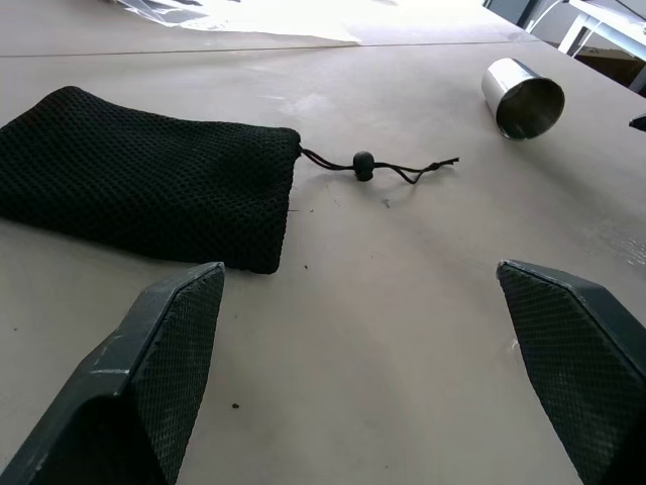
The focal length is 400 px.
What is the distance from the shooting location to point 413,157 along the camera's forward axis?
289 mm

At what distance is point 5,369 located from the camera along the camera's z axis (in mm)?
125

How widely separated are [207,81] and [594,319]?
291mm

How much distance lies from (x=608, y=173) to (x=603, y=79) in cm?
30.5

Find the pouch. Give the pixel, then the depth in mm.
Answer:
[142, 181], 174 mm

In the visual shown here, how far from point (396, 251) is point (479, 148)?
0.17 meters

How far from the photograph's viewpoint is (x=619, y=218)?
0.31 m

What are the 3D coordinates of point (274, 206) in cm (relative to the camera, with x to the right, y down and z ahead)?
(-2.2, -1.8, 18.1)

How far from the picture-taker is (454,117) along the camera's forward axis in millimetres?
357

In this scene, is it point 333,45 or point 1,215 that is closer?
point 1,215

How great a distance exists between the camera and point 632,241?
293 millimetres

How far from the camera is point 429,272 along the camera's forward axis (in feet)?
0.69

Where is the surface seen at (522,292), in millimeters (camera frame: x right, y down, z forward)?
(46, 11, 92)

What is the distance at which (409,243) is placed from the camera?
0.22 meters

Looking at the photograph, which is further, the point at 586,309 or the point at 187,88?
the point at 187,88

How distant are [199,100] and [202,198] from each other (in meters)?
0.13

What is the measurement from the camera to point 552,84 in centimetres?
33.3

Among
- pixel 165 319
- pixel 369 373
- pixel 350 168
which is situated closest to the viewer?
pixel 165 319
